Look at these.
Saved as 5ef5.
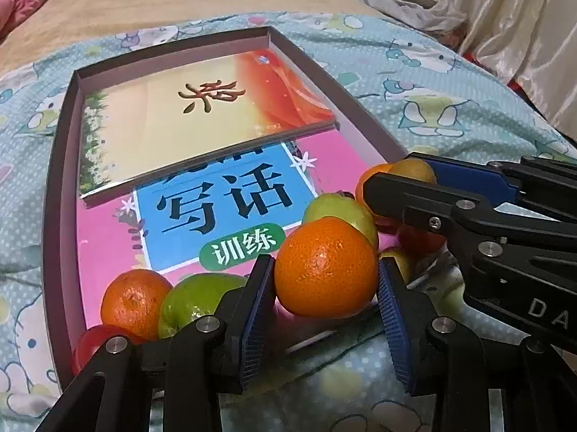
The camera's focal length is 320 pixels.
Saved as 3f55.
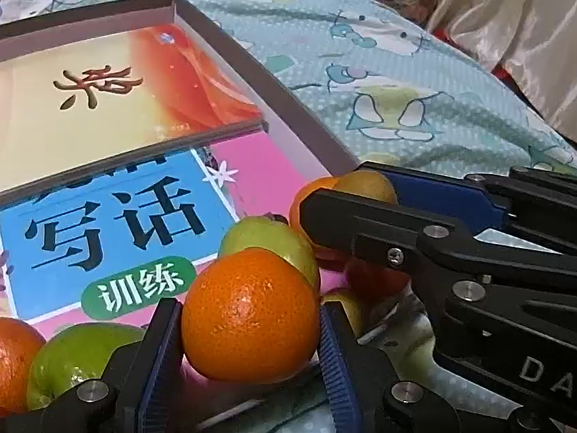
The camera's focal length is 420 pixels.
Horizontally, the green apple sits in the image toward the left.
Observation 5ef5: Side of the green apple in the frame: left.
